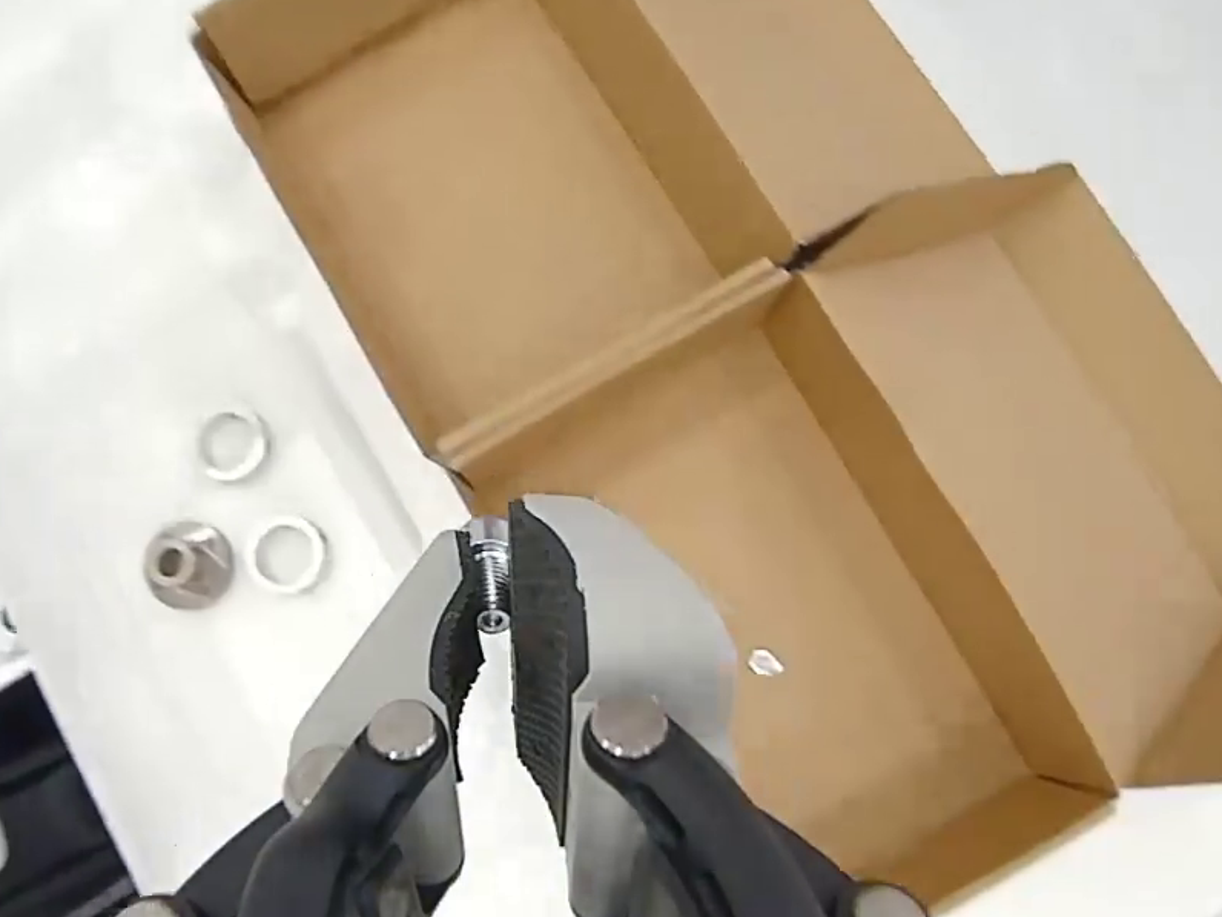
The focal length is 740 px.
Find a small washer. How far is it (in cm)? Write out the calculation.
Location: (290, 527)
Opposite edges: (246, 555), (326, 555)
Size in pixels = 326 - 246 = 80 px
Physical size ≈ 5.1 cm
Depth = focal length · physical size / size in pixels = 740 · 5.1 / 80 = 47.2 cm
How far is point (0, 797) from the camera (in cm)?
83.2
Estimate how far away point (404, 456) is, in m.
0.461
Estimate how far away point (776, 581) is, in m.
0.436
